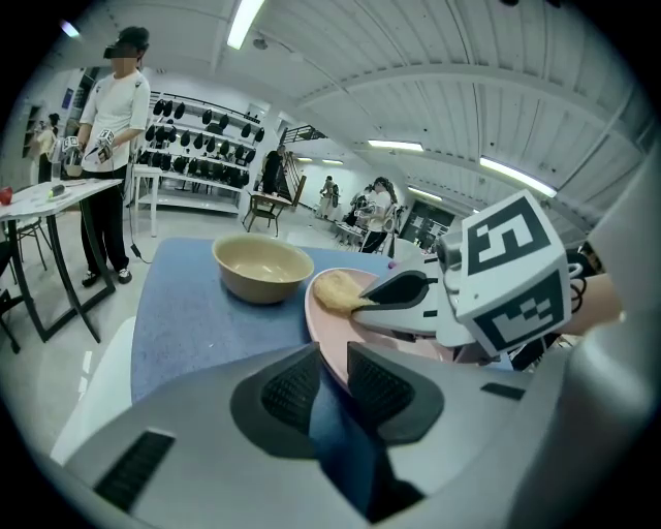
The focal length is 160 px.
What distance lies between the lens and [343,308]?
0.18 m

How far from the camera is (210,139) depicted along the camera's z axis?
174.3 cm

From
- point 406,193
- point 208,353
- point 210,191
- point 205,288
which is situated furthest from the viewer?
point 406,193

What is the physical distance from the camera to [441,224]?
3989 mm

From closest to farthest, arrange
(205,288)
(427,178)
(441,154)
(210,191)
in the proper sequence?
(205,288) → (441,154) → (210,191) → (427,178)

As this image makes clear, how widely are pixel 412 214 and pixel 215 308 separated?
5391 millimetres

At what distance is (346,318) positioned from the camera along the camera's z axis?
0.19 m

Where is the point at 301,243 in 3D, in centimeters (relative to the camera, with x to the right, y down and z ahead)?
(-55.4, -40.3, 292.4)

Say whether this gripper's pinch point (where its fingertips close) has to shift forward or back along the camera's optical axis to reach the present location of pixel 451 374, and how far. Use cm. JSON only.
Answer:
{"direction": "back", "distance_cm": 6.3}

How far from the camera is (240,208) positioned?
2807mm

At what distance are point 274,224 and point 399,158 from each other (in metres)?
3.38

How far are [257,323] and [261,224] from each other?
10.662 feet

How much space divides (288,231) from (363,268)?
3.06 meters

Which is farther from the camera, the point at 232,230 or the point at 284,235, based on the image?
the point at 284,235

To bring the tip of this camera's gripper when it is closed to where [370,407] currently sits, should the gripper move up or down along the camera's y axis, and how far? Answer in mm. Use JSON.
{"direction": "down", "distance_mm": 37}

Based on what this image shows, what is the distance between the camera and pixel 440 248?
12.2cm

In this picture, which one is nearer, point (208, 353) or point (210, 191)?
point (208, 353)

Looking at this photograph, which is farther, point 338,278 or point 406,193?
point 406,193

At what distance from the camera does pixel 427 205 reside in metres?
4.17

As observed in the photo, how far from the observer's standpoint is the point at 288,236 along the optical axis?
299.1 cm

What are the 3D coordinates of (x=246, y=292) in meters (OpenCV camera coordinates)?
(-0.083, 0.028, 0.143)

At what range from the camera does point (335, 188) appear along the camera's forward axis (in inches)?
168.71

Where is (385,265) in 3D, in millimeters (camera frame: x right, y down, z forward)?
(207, 2, 564)

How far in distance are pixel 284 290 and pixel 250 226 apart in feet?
8.92

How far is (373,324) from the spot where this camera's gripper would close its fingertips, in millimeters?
58

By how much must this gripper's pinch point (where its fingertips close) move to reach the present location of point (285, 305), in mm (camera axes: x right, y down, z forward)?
(-61, -5, 69)

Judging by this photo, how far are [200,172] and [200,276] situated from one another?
319.4 cm
